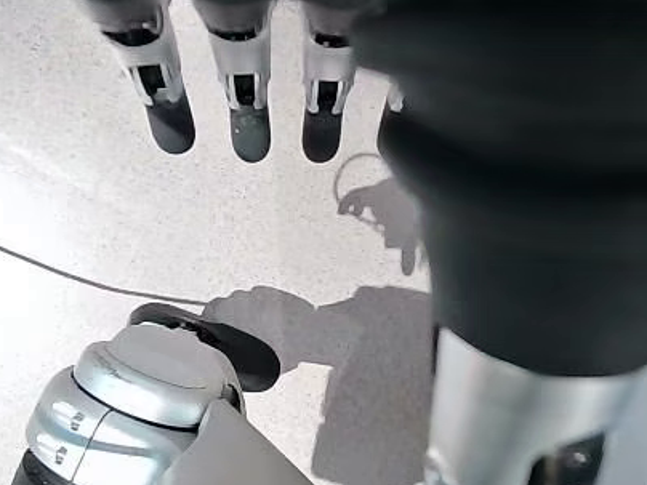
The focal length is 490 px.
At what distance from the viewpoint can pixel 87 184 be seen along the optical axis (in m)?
0.562

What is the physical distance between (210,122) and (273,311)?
252mm

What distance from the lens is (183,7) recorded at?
2.080ft

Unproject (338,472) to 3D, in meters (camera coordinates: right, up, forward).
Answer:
(0.020, -0.313, 0.647)

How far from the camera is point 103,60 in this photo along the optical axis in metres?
0.579

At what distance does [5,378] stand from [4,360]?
0.020 m

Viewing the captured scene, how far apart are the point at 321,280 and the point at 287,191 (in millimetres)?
128

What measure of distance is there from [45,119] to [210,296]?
277 millimetres

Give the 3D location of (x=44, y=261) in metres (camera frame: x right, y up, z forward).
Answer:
(-0.321, -0.022, 0.540)

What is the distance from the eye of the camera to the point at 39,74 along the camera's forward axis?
0.558m

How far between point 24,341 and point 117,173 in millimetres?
220

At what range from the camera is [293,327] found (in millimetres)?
642

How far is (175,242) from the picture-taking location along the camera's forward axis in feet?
1.944

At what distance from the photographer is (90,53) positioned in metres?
0.576

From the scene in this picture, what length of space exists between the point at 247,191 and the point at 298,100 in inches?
5.67

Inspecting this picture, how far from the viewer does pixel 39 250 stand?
1.772 ft

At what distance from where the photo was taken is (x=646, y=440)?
61.4 cm

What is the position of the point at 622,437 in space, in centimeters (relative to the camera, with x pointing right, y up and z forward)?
(37.1, -24.7, 64.2)
